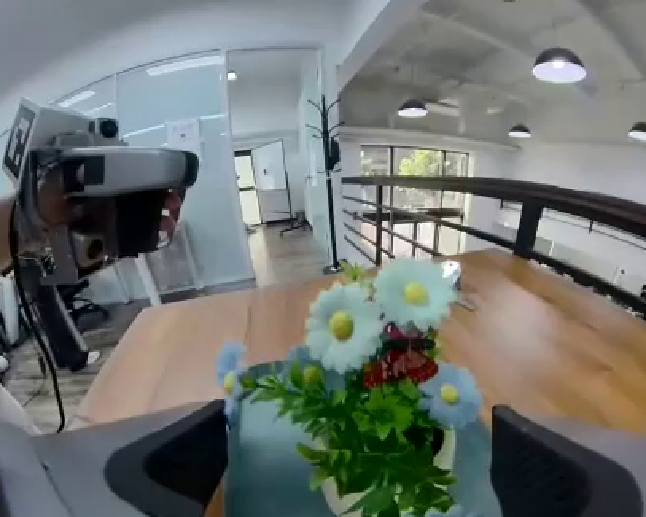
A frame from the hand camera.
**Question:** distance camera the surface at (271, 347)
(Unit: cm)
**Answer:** 34.0 centimeters

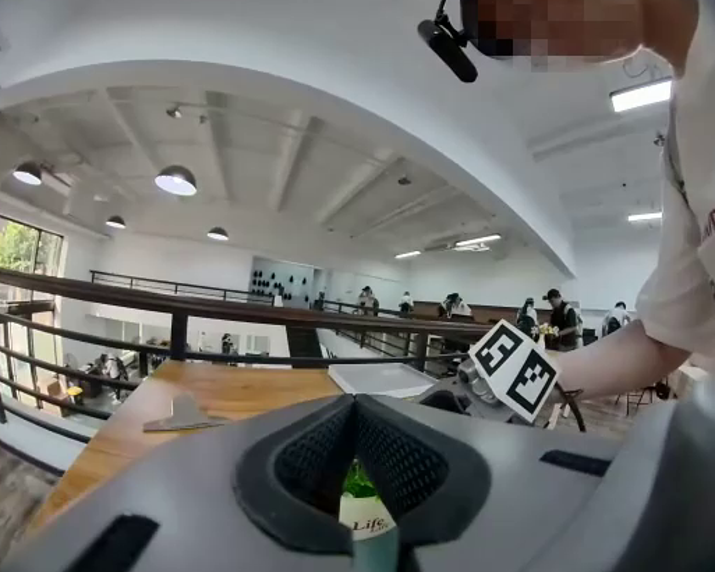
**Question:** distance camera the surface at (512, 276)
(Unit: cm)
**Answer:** 440.9 centimeters

